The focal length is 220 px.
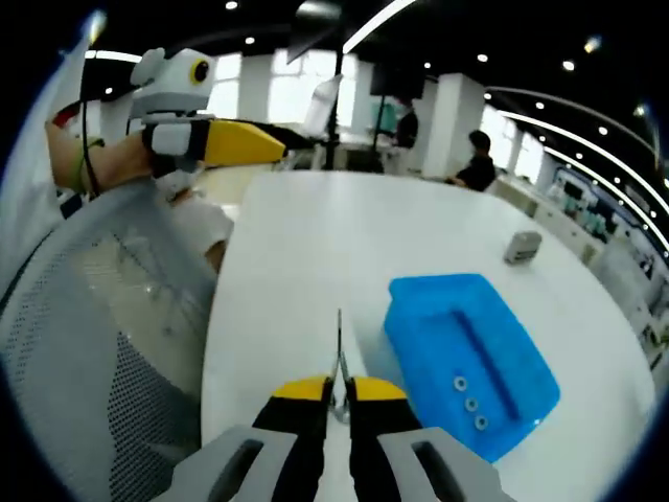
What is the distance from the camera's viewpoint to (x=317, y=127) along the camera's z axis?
0.675 metres

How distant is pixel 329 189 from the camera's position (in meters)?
0.535

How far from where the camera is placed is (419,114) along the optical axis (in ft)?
10.979

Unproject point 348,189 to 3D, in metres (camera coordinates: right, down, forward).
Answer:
(0.028, -0.202, 0.551)

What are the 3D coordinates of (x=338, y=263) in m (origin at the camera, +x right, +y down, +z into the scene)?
(0.001, -0.006, 0.291)

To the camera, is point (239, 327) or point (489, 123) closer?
point (239, 327)

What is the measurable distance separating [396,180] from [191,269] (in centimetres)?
69.2

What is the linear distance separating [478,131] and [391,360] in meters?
2.010

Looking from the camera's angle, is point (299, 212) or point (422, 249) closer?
point (422, 249)

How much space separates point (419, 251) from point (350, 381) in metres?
0.285

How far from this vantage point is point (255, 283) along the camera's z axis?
24.3 centimetres

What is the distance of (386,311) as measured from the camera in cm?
23.2

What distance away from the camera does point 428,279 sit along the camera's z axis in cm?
19.8

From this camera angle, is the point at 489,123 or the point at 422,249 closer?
the point at 422,249

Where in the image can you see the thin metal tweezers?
[340,350]

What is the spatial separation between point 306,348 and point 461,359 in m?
0.151

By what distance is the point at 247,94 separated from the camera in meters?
2.779

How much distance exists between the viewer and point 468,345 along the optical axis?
0.638ft

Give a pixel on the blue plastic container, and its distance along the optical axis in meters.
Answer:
[433, 309], 0.221 meters
